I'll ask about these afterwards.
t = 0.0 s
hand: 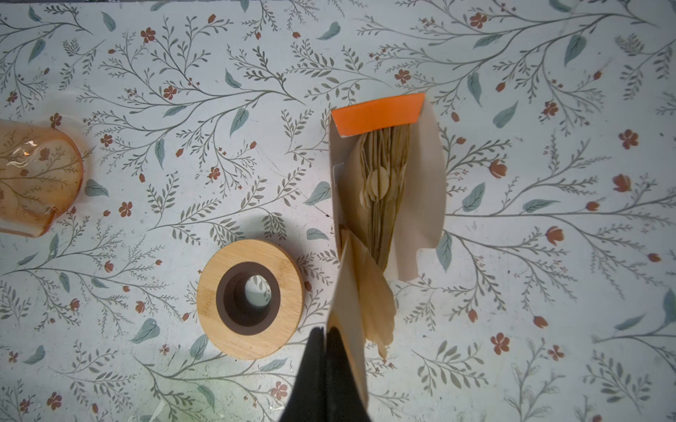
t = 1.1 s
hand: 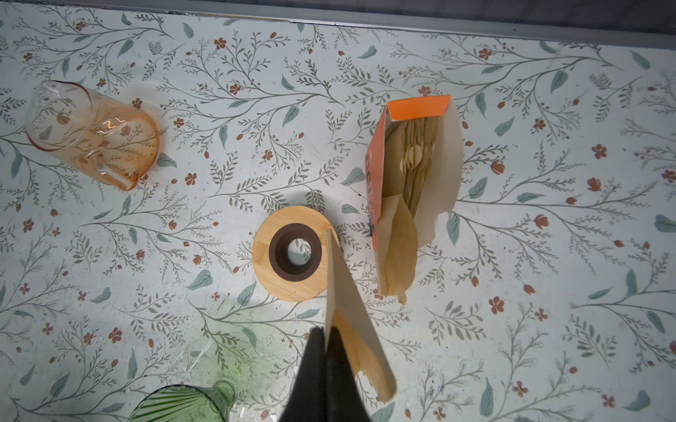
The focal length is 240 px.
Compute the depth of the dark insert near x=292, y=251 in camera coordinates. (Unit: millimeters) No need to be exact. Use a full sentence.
The camera sees the dark insert near x=292, y=251 at a depth of 291 millimetres.
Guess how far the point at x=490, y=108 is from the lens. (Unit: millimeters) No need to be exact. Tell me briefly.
The depth of the point at x=490, y=108 is 302 millimetres.
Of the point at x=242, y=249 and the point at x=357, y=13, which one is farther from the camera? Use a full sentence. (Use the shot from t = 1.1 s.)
Between the point at x=357, y=13 and the point at x=242, y=249, the one lying at greater depth is the point at x=357, y=13.
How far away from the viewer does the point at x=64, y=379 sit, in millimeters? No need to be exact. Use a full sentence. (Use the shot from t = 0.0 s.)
The photo places the point at x=64, y=379 at a depth of 252 millimetres.
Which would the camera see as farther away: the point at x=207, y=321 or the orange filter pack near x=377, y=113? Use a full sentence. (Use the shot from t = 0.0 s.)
Checking the point at x=207, y=321 against the orange filter pack near x=377, y=113, the farther from the camera turns out to be the point at x=207, y=321.
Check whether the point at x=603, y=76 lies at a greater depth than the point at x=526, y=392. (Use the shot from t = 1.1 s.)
yes
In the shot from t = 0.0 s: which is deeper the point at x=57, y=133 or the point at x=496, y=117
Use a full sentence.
Of the point at x=57, y=133 and the point at x=496, y=117, the one with the larger depth is the point at x=57, y=133.
